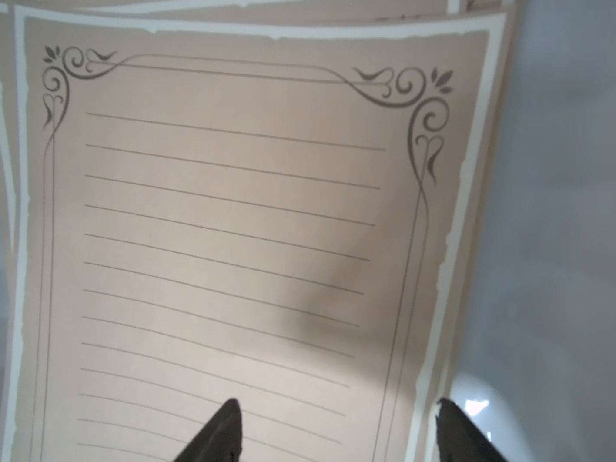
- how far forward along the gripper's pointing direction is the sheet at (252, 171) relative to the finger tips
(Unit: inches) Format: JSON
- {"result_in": 1.9}
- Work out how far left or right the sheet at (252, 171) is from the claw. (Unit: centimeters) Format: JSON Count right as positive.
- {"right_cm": -3.3}
